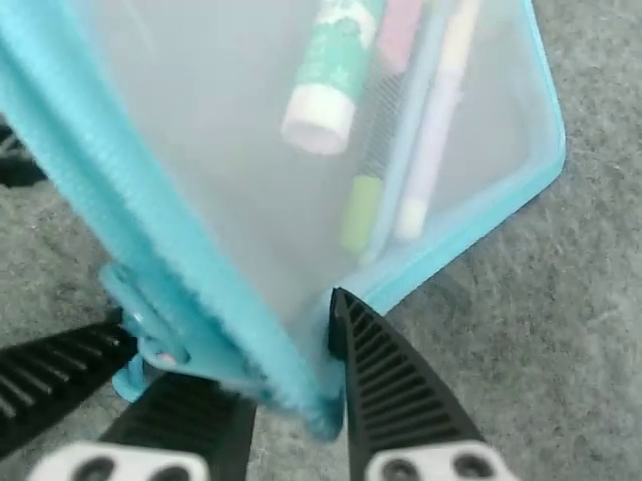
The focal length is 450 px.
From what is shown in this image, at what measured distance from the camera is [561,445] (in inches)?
7.99

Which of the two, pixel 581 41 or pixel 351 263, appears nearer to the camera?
pixel 351 263

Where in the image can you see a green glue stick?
(326, 81)

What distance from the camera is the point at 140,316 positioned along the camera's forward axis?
92mm

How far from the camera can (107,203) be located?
8.7 centimetres

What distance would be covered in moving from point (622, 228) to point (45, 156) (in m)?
0.234

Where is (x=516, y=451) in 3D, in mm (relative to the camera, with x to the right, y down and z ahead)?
(82, 93, 201)

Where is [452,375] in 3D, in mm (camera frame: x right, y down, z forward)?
(55, 60, 202)

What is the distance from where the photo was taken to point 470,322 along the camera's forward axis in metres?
0.205

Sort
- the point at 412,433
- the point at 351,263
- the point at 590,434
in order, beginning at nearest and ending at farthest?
the point at 412,433, the point at 351,263, the point at 590,434

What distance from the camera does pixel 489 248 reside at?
210 millimetres

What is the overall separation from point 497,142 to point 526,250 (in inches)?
2.03

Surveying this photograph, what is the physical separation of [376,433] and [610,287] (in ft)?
0.583

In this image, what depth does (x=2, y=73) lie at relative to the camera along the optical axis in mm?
77

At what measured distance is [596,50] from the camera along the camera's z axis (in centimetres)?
22.8

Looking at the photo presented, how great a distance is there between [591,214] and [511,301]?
58mm

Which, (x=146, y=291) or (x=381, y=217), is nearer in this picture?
(x=146, y=291)

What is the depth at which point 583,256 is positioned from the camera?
213 mm
